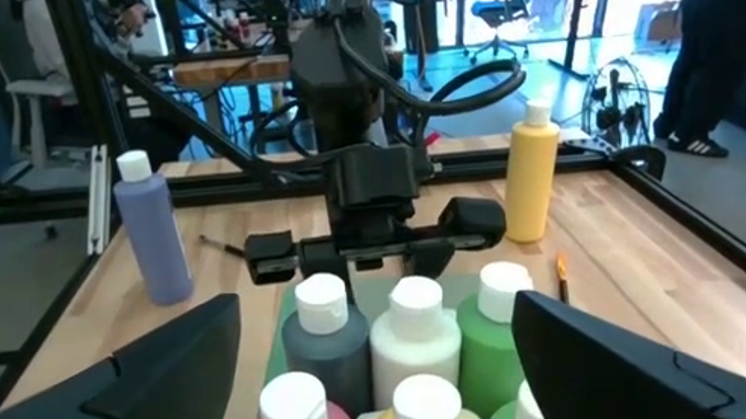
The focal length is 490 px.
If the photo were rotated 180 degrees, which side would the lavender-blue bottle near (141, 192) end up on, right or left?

right

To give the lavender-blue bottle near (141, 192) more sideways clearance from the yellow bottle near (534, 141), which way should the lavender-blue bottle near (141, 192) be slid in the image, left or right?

left

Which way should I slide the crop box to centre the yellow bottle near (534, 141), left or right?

right

